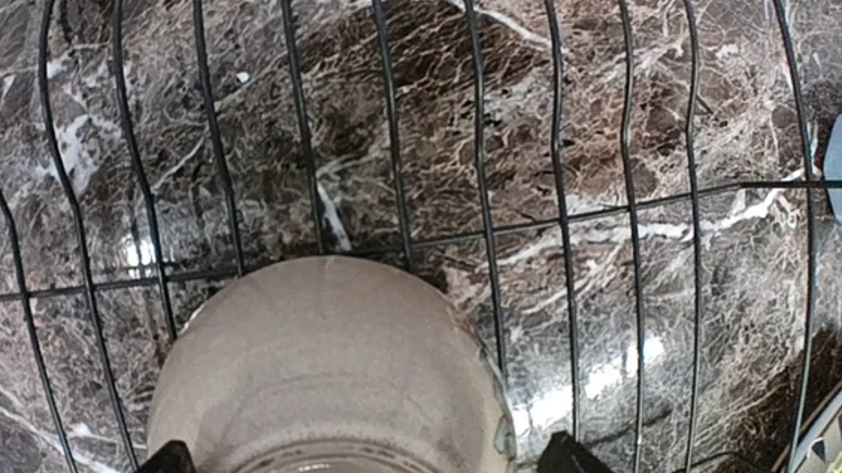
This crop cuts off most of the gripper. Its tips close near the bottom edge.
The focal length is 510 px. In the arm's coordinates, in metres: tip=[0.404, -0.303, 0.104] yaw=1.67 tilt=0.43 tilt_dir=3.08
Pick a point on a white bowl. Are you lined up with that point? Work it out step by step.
White bowl: at (332, 402)
Spot straight below the gripper: (370, 467)
Error right in the image ≈ -0.007 m
Error up in the image ≈ 0.011 m
Image right, in the arm's axes = (cos(yaw), sin(yaw)) = (cos(1.67), sin(1.67)) = (-0.099, 0.995)
Image up, in the arm's axes = (-sin(yaw), cos(yaw)) = (-0.995, -0.099)
Move = error right × image right + error up × image up = -0.007 × (-0.099, 0.995) + 0.011 × (-0.995, -0.099) = (-0.010, -0.008) m
Goal = tip + move = (0.404, -0.303) + (-0.010, -0.008) = (0.394, -0.311) m
Distance to move = √((-0.010)² + (-0.008)²) = 0.013 m
Lined up (within 0.02 m)? 0.013 < 0.02, so yes
